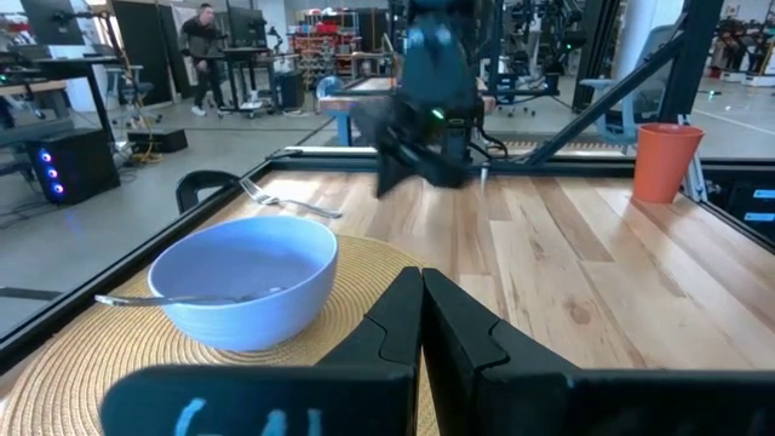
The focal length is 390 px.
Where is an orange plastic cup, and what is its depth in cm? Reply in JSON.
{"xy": [669, 141], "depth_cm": 59.4}
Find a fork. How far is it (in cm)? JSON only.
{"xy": [259, 195], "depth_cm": 71.5}
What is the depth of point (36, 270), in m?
2.293
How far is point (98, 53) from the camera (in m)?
3.648
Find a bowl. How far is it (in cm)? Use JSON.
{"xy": [254, 254], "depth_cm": 41.4}
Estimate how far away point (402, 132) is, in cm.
44.0
